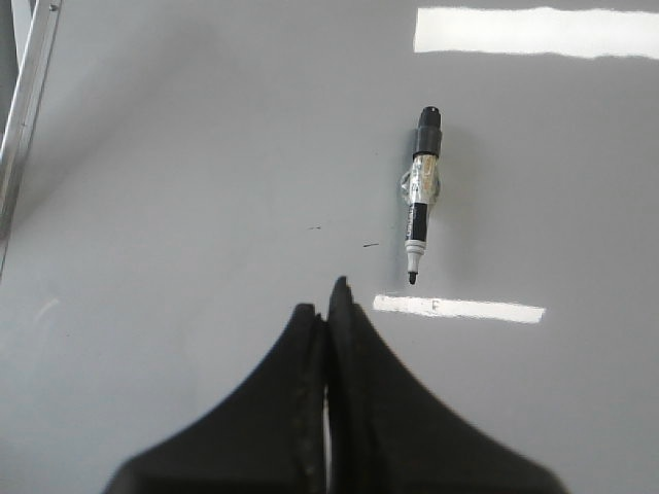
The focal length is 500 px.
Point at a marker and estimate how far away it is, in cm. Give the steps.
Location: (424, 179)
Endpoints: (416, 277), (428, 107)
Size in the image = sqrt((428 - 416)**2 + (277 - 107)**2) = 170 px
Physical size ~ 13.1 cm
Depth = focal length * physical size / size in the image = 500 * 13.1 / 170 = 38.5 cm
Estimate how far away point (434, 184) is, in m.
0.372
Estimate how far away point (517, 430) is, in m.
0.348
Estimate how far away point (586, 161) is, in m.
0.395
